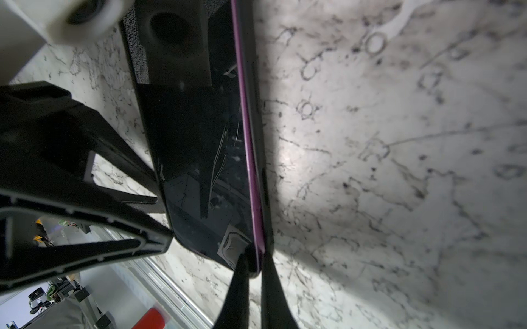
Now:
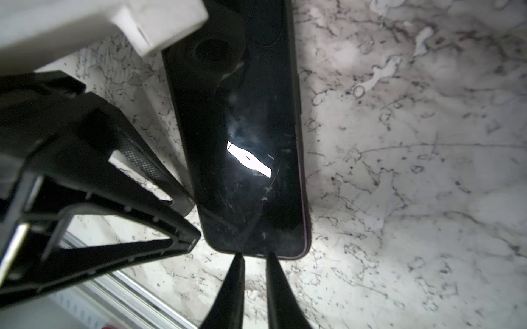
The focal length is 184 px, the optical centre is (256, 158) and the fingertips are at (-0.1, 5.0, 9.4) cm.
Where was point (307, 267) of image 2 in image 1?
[322, 296]
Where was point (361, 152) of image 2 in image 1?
[389, 145]
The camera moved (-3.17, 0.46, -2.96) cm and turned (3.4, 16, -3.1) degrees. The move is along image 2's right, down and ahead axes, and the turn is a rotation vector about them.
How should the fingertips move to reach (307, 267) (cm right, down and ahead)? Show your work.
In image 1: (322, 296)
Lens distortion: small
Corrected for the turn = (322, 296) rotated by (-3.4, -16, 3.1) degrees = (262, 308)
Parallax in x = 262 - 307 = -45 px
Pixels from centre = 262 - 256 = 6 px
Depth = (focal length * move right - pixels from centre * move ahead) / parallax = (184 * (-3.17) - 6 * (-2.96)) / (-45) = (-583.28 - (-17.76)) / (-45) = -565.52 / (-45) = 12.6 cm
Right of the camera ~ 3.5 cm
Down from the camera ~ 7.0 cm
Offset = (right, down, depth) - fingertips = (3.5, 7.0, 12.6) - (-0.1, 5.0, 9.4) = (3.6, 2.0, 3.2) cm
Is that point where the fingertips would close? no
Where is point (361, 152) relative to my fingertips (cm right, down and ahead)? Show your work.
In image 1: (389, 145)
Lens distortion: small
Corrected for the turn = (389, 145) rotated by (-3.4, -16, 3.1) degrees = (323, 162)
Parallax in x = 323 - 361 = -38 px
Pixels from centre = 323 - 256 = 67 px
Depth = (focal length * move right - pixels from centre * move ahead) / parallax = (184 * (-3.17) - 67 * (-2.96)) / (-38) = (-583.28 - (-198.32)) / (-38) = -384.96 / (-38) = 10.1 cm
Right of the camera = (x - centre x) * depth / focal length = (361 - 256) * 10.1 / 184 = 5.8 cm
Down from the camera = (y - centre y) * depth / focal length = (152 - 158) * 10.1 / 184 = -0.3 cm
Offset = (right, down, depth) - fingertips = (5.8, -0.3, 10.1) - (-0.1, 5.0, 9.4) = (5.9, -5.3, 0.7) cm
Is that point where the fingertips would close? no
